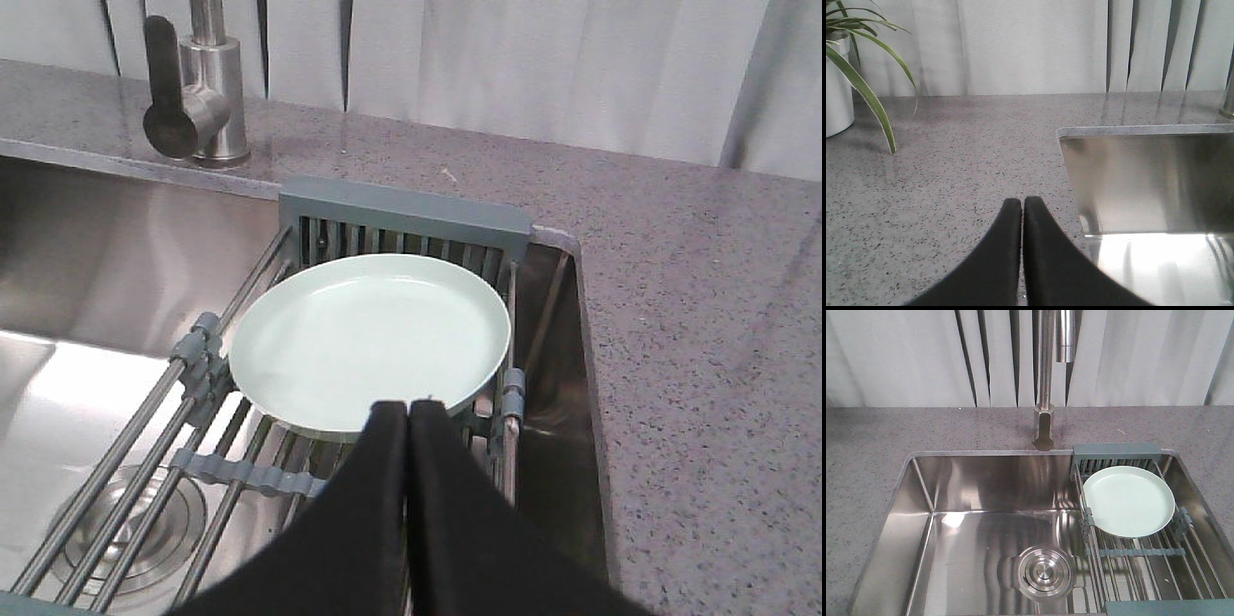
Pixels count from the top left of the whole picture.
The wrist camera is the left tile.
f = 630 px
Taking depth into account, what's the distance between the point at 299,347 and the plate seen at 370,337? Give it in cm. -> 4.9 centimetres
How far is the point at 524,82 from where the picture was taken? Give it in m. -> 0.595 metres
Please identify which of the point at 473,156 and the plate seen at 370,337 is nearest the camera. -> The plate seen at 370,337
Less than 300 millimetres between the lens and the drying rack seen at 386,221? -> No
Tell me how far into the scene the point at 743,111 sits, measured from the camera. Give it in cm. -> 58.8 centimetres
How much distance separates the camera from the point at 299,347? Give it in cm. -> 43.2 centimetres
